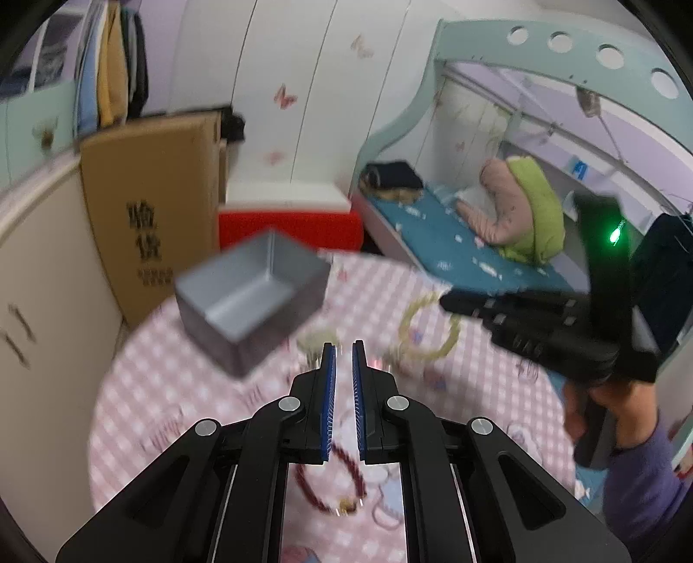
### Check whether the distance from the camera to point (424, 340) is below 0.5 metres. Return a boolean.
true

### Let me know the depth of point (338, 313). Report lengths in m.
~0.328 metres

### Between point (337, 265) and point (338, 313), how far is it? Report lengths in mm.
~98 millimetres

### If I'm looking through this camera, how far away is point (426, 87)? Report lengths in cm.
~123.2 centimetres

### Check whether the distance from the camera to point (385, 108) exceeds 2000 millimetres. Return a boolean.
false

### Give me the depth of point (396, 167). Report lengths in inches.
~55.9 inches

